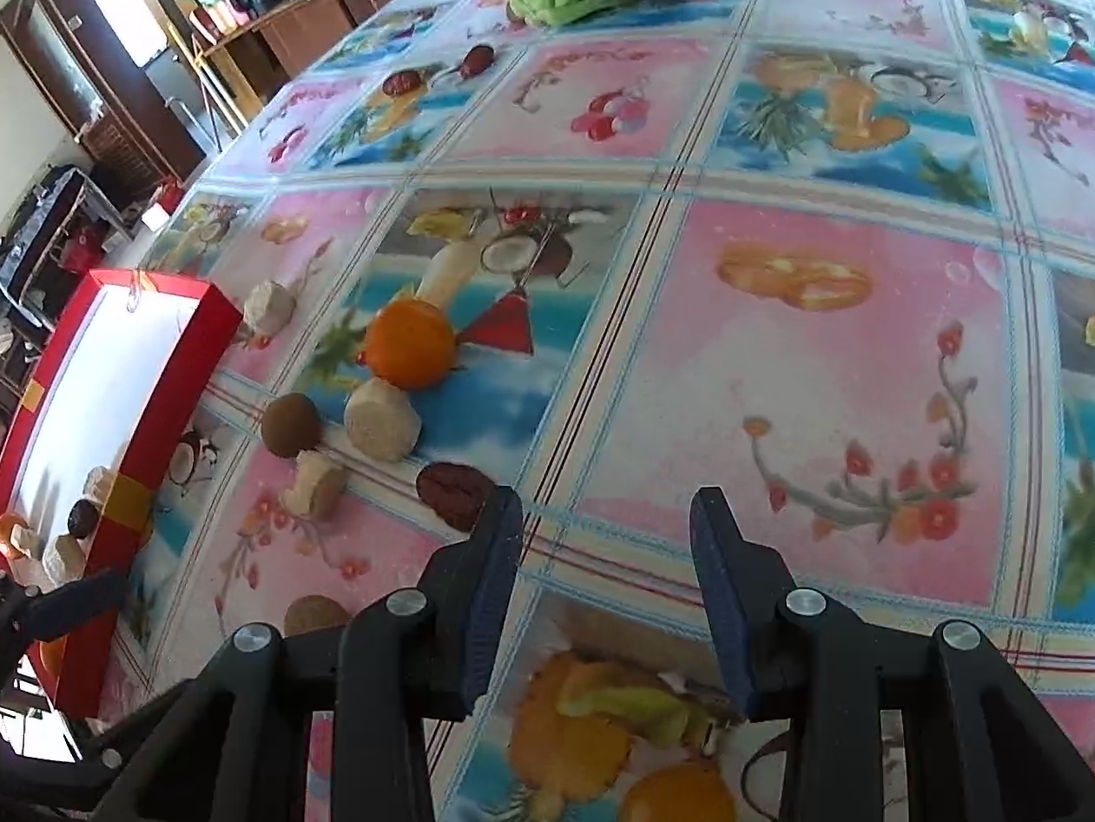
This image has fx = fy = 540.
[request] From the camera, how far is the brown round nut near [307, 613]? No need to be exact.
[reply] Around 13 cm.
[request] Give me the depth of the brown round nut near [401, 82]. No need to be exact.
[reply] Depth: 33 cm.
